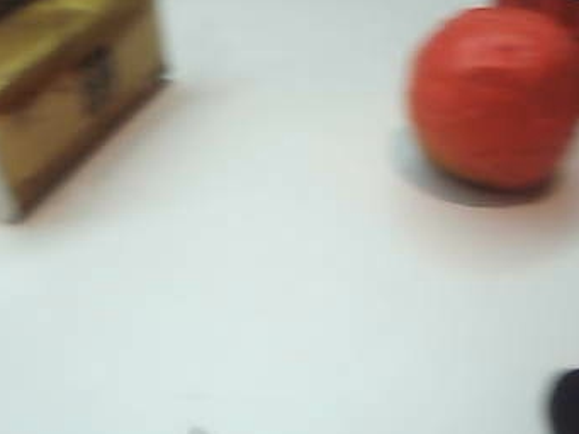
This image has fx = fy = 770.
<question>Under 72 cm from the camera, the spot at pixel x=505, y=180? True or false?</question>
<answer>True</answer>
<question>Under 60 cm from the camera, the spot at pixel x=104, y=273? True or false?</question>
<answer>True</answer>
<question>Under 30 cm from the camera, the spot at pixel x=258, y=407? True or false?</question>
<answer>True</answer>
